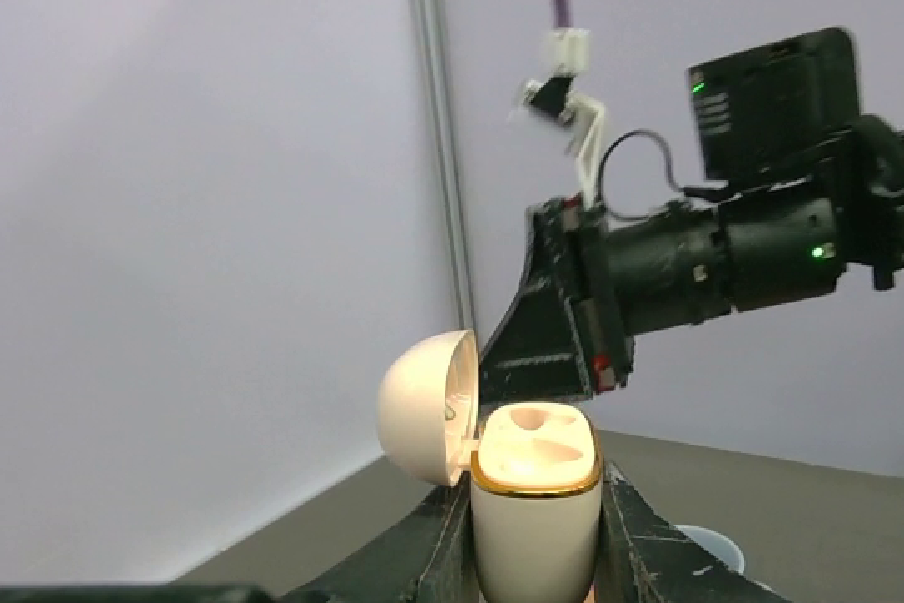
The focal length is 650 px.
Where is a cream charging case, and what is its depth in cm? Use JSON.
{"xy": [533, 458], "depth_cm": 12.1}
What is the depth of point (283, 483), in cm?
82.0
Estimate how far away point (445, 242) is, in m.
1.02
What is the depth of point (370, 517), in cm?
76.3
